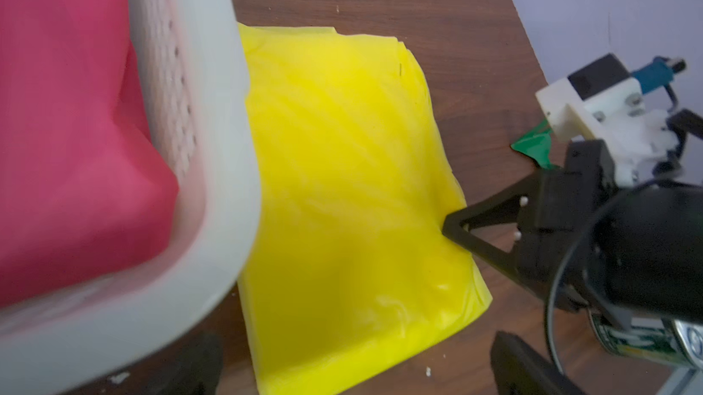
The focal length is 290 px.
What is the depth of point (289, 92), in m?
0.198
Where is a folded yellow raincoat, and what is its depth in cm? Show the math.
Position in the image: (341, 185)
Endpoints: (311, 27), (380, 372)
Size in the image = sqrt((380 - 311)**2 + (372 - 27)**2) = 352 px
Physical size ~ 22.8 cm
Depth = focal length * physical size / size in the image = 290 * 22.8 / 352 = 18.8 cm
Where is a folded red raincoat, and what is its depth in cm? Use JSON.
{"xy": [41, 98], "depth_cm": 9.1}
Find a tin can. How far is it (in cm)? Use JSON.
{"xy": [652, 341], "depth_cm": 22.3}
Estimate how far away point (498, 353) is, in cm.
8.7
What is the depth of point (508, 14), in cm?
38.2
